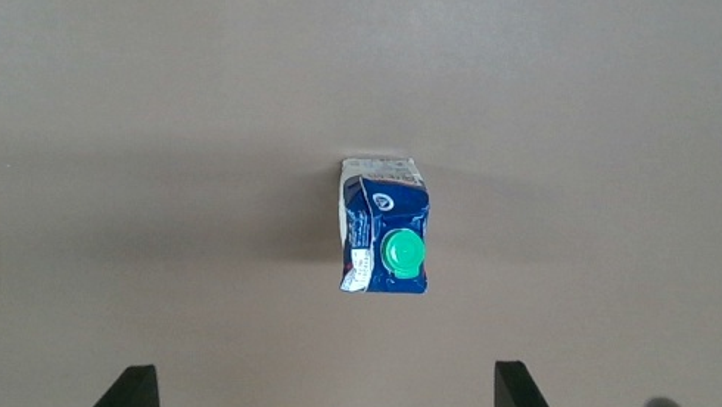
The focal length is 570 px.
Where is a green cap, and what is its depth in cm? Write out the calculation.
Position in the image: (401, 247)
Edge pixels: (403, 229), (403, 279)
Size in pixels = 279 - 229 = 50 px
True size: about 3.7 cm
Depth = focal length * true size / size in pixels = 570 * 3.7 / 50 = 42.2 cm
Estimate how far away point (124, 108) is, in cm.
59.6
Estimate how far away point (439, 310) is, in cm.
64.0
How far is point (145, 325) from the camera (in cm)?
63.4
